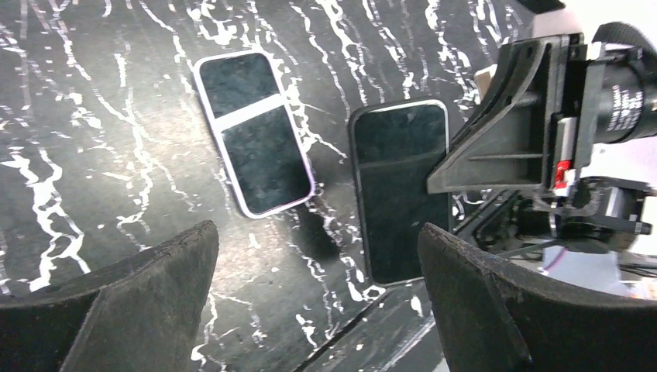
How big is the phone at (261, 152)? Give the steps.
Real size ~ 15.0 cm
Opposite edges: (226, 54), (282, 209)
Size in the image = sqrt((282 - 226)**2 + (209 - 54)**2) = 165 px
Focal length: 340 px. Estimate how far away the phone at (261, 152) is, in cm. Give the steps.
Depth = focal length * real size / size in the image = 340 * 15.0 / 165 = 30.9 cm
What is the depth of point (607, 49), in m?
0.215
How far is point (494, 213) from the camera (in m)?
0.475
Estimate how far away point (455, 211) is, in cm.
44.4
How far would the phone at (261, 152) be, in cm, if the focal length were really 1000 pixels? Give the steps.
Depth = focal length * real size / size in the image = 1000 * 15.0 / 165 = 90.9 cm
